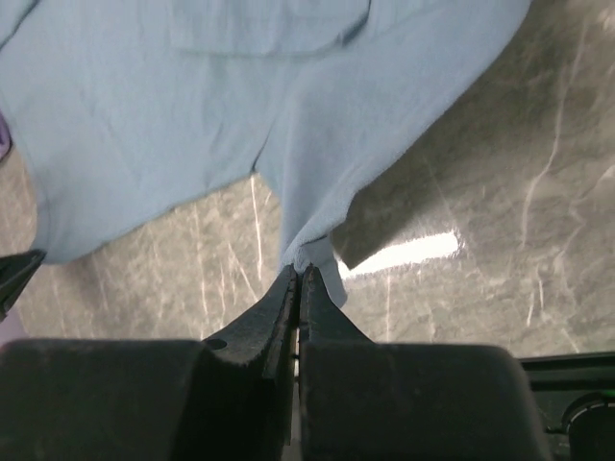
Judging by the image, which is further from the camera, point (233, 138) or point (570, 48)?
point (233, 138)

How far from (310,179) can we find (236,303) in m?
0.181

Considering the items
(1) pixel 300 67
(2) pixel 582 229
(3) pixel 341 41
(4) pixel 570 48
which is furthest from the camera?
(1) pixel 300 67

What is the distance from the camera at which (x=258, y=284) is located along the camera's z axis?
0.367 meters

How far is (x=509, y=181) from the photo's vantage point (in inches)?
9.32

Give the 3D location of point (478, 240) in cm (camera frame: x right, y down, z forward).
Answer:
(11.1, 0.8, 25.6)

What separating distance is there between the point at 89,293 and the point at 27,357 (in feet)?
1.927

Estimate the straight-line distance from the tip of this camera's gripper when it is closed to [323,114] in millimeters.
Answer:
154

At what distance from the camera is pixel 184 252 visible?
0.406 m

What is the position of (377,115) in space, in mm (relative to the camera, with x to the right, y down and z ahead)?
(41, -75, 250)

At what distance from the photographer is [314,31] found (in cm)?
27.1

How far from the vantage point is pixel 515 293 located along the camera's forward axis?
0.254 meters

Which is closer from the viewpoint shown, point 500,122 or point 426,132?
point 500,122

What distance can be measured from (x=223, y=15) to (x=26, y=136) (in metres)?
0.371

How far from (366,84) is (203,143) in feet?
0.561

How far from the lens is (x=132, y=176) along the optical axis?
41.3 cm

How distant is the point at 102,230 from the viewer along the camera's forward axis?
0.470 m

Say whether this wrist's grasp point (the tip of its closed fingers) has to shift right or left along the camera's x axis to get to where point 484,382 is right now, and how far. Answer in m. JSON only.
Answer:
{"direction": "right", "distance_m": 0.020}

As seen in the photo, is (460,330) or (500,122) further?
(460,330)

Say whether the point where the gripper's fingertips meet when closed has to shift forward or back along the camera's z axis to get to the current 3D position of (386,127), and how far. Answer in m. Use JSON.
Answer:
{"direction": "forward", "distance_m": 0.098}

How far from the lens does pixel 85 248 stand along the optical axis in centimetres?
50.2

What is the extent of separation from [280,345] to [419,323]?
24.1 cm

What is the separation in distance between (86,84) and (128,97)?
2.76 inches

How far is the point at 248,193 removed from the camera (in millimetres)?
341

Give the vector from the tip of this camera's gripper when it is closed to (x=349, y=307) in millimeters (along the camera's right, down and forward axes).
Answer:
(34, 49, 174)

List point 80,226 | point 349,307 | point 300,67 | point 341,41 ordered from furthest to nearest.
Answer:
point 80,226
point 349,307
point 300,67
point 341,41

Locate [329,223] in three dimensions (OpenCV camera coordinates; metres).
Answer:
(0.008, -0.003, 0.216)
